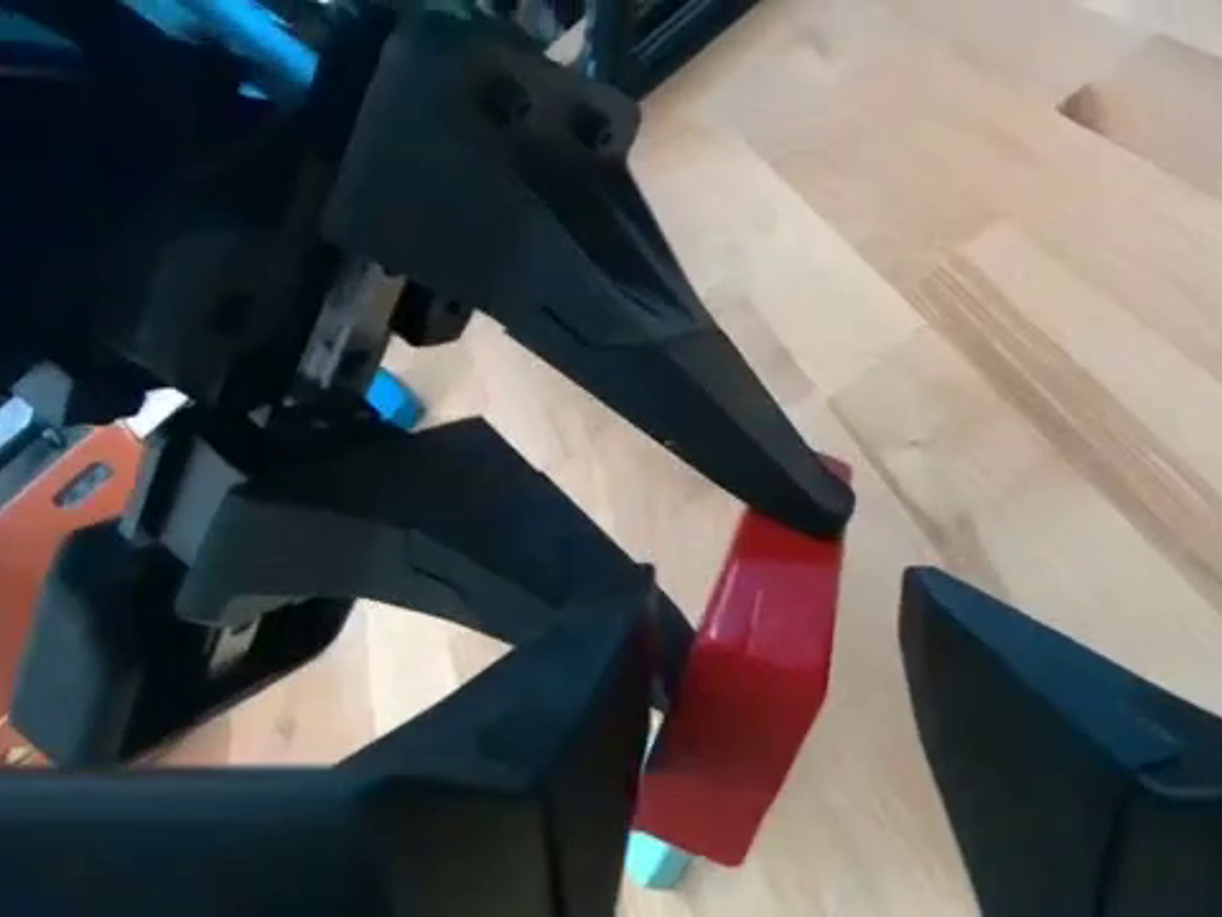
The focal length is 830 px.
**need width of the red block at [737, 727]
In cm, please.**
1.5 centimetres.

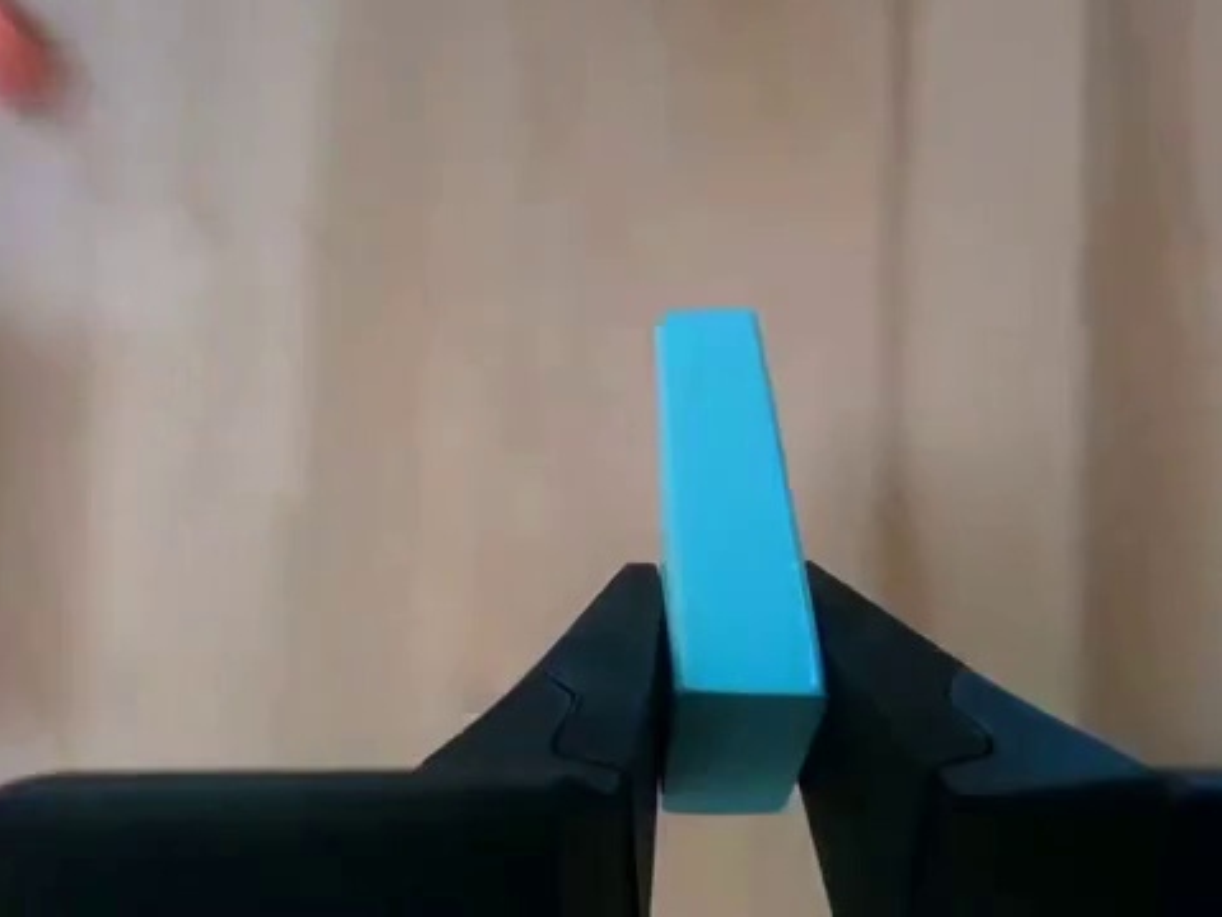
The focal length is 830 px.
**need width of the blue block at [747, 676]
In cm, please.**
1.5 centimetres.

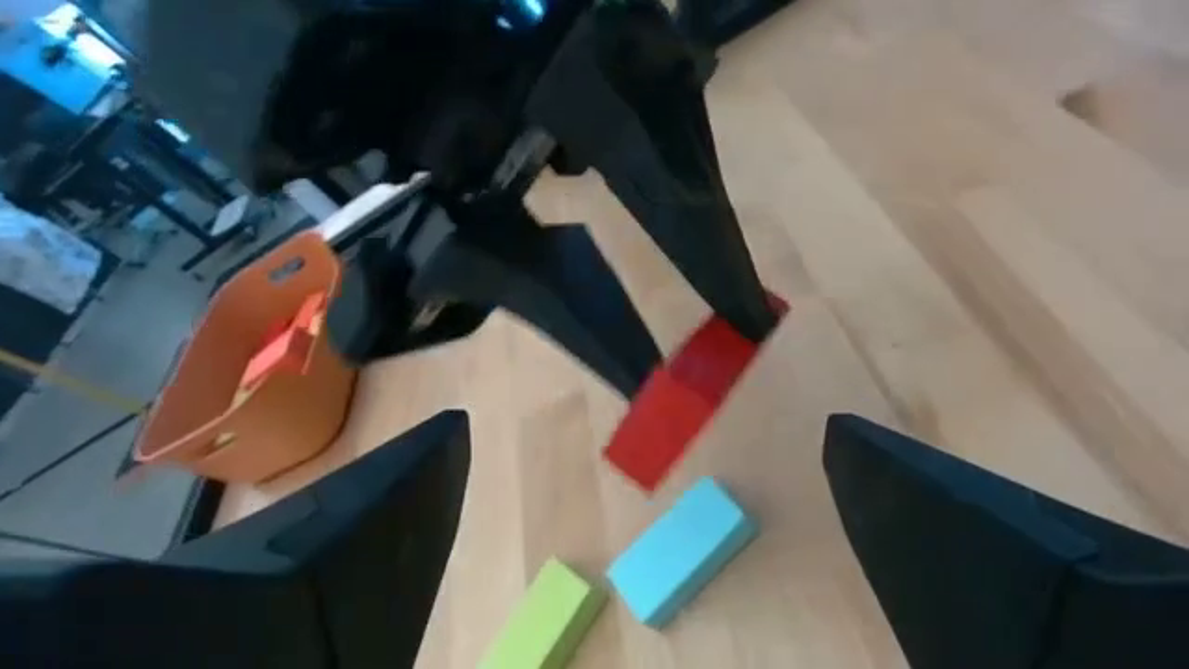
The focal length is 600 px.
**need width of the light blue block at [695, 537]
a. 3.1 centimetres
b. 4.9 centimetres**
a

